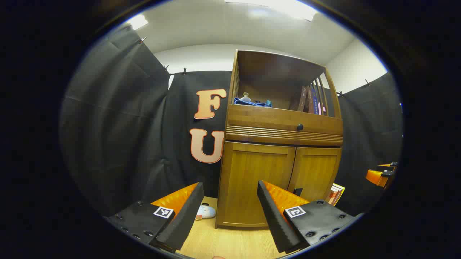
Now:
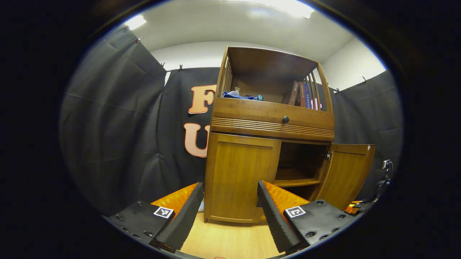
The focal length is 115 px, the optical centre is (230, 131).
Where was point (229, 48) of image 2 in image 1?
[238, 51]
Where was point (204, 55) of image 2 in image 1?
[208, 58]
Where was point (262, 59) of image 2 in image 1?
[270, 63]
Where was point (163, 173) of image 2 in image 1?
[169, 180]
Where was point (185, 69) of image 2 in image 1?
[189, 72]
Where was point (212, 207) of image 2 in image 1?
[225, 214]
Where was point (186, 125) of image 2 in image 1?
[191, 130]
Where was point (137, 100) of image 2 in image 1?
[141, 104]
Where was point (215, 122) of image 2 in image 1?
[230, 130]
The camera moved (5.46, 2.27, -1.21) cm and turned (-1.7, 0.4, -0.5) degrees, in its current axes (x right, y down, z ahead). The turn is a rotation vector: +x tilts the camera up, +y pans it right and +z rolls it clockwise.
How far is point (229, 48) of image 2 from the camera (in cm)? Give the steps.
Match in image 1: (238, 51)
Lens distortion: too large to triangulate
Estimated depth ≈ 54.7 cm
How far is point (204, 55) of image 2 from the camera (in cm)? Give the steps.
Match in image 1: (208, 58)
Lens distortion: too large to triangulate
Estimated depth ≈ 113.8 cm
